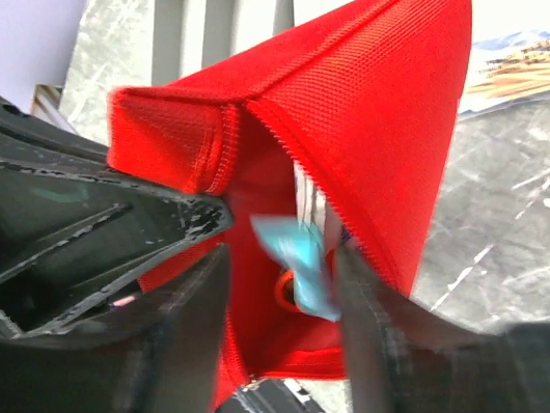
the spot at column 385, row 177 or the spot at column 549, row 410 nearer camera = the spot at column 549, row 410
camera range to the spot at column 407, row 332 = 7 cm
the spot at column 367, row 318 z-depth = 9 cm
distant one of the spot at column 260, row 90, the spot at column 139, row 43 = the spot at column 139, row 43
